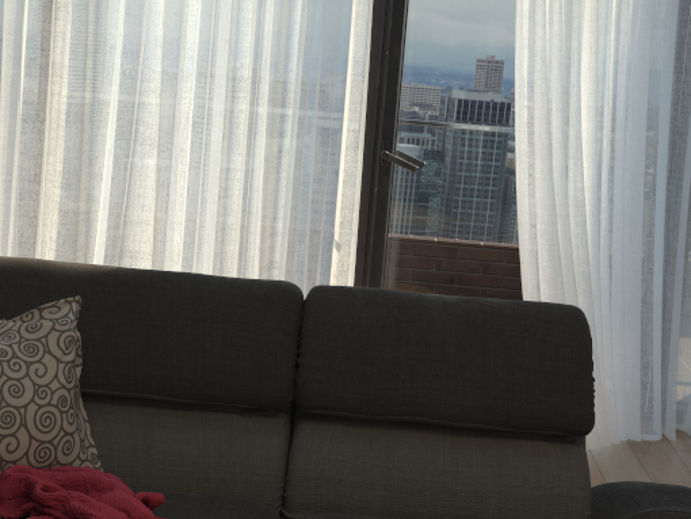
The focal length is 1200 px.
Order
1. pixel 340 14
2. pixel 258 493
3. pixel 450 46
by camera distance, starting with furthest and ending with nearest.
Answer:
pixel 450 46 > pixel 340 14 > pixel 258 493

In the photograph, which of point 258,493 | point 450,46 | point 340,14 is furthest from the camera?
point 450,46

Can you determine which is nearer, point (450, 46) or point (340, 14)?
point (340, 14)

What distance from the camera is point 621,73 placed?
402 centimetres

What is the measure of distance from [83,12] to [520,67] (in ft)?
4.95

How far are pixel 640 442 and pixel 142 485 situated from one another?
228cm

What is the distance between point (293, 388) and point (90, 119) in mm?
1949

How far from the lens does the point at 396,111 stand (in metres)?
4.57

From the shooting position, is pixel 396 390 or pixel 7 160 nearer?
pixel 396 390

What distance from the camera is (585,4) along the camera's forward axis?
160 inches

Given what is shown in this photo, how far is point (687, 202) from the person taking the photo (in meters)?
4.15

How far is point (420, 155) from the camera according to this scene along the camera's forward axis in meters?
4.62

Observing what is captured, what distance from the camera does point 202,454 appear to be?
257cm

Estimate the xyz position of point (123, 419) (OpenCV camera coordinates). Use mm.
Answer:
(-474, 341, 2609)

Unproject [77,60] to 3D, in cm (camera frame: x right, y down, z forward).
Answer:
(-92, -69, 410)

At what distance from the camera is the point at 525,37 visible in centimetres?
408

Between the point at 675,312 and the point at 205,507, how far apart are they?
2.32m

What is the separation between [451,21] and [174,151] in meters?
1.19

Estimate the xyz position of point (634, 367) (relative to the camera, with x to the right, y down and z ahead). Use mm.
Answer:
(996, 371, 4172)

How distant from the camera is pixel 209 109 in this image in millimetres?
4271

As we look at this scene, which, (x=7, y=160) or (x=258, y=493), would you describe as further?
(x=7, y=160)

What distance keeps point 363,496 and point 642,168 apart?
198cm

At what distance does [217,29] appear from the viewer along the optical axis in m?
4.23
